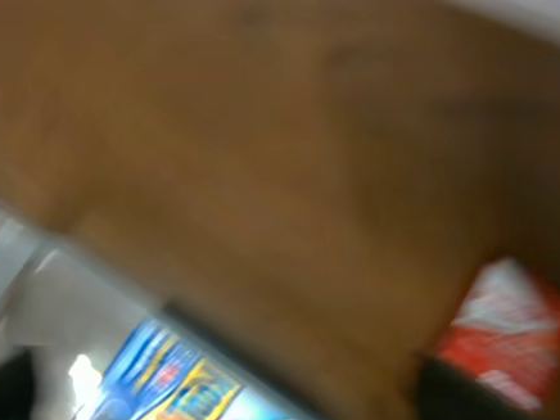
(1) Assuming grippers parked at each side edge of the image and the closer one picks things up, will the right gripper pick up the red packet seen at (518, 329)?
Solution: Yes.
(2) To centre the container seen at (4, 290) in the shot, which way should the camera pan, left or right?
Solution: Left.
